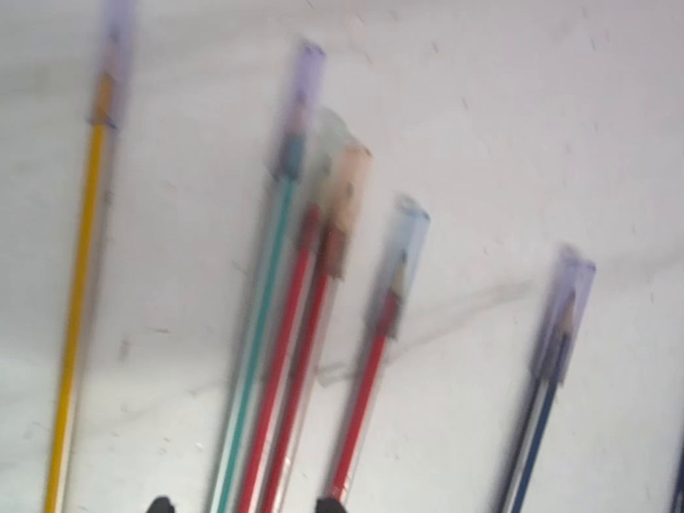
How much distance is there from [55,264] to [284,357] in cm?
9.0

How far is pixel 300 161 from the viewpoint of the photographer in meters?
0.170

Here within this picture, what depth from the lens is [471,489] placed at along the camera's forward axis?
0.188 metres

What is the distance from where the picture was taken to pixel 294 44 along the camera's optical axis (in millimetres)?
173

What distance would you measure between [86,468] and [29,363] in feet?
0.136

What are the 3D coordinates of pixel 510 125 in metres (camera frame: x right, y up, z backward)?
(0.065, 0.049, -0.200)

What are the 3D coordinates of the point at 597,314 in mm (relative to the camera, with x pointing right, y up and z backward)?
(102, -23, -209)

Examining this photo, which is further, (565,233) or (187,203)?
(565,233)

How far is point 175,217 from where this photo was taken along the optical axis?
15.7 cm

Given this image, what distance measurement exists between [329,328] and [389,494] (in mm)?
66

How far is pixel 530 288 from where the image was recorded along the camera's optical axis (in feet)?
0.656

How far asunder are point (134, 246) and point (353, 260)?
8.3 centimetres

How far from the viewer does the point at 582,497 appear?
0.669 feet

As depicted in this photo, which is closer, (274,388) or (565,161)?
(274,388)

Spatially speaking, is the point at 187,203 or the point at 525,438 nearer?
the point at 187,203

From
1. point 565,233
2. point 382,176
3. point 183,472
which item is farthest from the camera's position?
point 565,233

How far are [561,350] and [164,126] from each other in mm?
180

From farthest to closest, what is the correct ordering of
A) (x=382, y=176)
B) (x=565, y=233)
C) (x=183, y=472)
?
(x=565, y=233) > (x=382, y=176) > (x=183, y=472)

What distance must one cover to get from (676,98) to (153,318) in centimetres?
23.5

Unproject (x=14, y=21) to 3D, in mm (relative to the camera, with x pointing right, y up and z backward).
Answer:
(-118, 80, -142)

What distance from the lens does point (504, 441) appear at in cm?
19.4

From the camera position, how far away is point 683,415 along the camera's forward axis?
0.220 meters

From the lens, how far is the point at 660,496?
0.215 m
